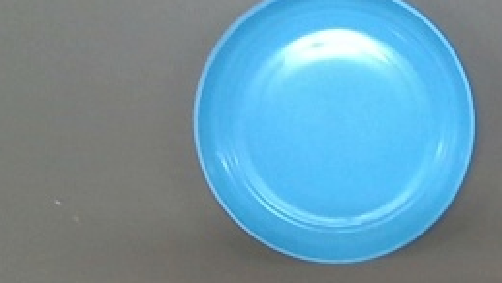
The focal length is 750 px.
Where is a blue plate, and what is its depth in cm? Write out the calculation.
Pixel: (336, 109)
Edge pixels: (194, 123), (473, 123)
Apparent size = 473 − 194 = 279 px
Real size ≈ 19.6 cm
Depth = focal length × real size ÷ apparent size = 750 × 19.6 ÷ 279 = 52.7 cm
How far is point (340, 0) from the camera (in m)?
0.527
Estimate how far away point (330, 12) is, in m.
0.531
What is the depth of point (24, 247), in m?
0.567
